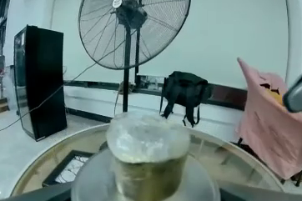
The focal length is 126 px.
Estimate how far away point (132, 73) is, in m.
1.625
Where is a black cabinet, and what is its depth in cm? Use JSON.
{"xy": [44, 91], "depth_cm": 105.6}
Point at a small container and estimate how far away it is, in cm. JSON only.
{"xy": [147, 179], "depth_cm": 6.6}
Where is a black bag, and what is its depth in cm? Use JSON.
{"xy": [184, 92], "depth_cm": 119.1}
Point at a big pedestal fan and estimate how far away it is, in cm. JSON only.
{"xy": [136, 8], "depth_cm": 66.0}
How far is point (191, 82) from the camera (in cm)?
116.6
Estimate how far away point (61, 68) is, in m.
1.169
